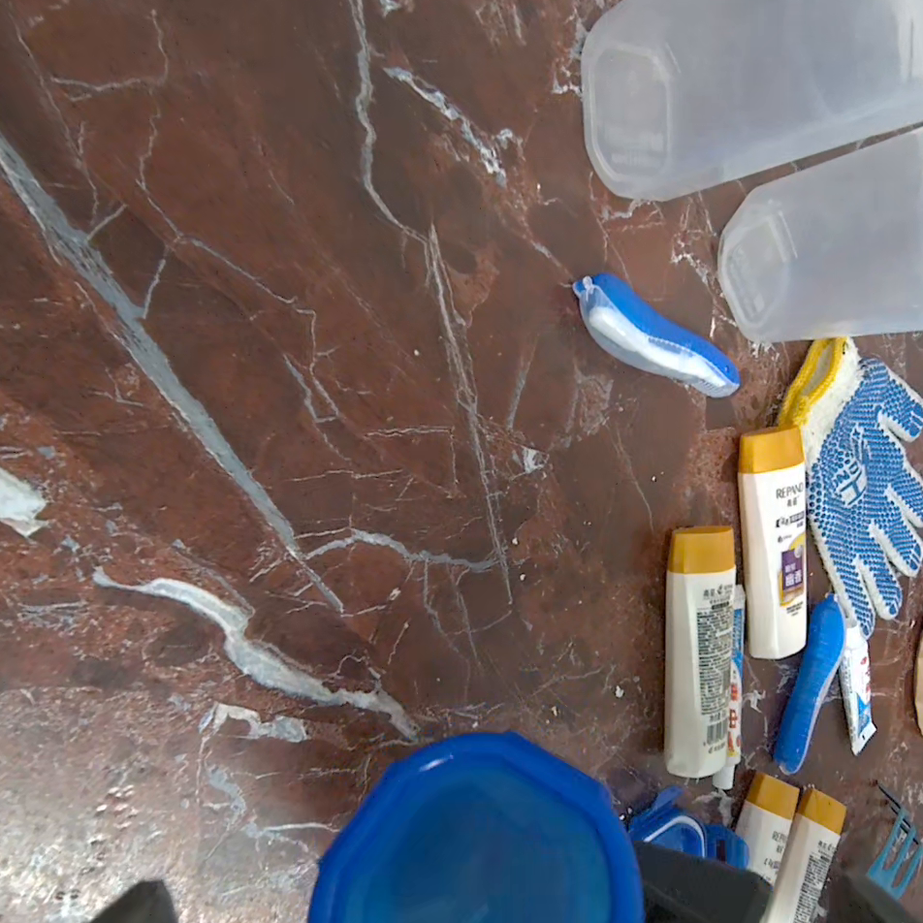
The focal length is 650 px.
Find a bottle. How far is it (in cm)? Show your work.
Position in the image: (699, 584)
Opposite edges: (699, 777), (701, 528)
Size in pixels = √((701 − 699)² + (777 − 528)²) = 249 px
Physical size ≈ 11.9 cm
Distance = focal length × physical size / size in pixels = 650 × 11.9 / 249 = 31.1 cm
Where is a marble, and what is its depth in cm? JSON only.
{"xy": [124, 470], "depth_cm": 19.0}
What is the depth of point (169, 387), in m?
0.19
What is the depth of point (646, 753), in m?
0.34
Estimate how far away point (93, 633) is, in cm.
19.0
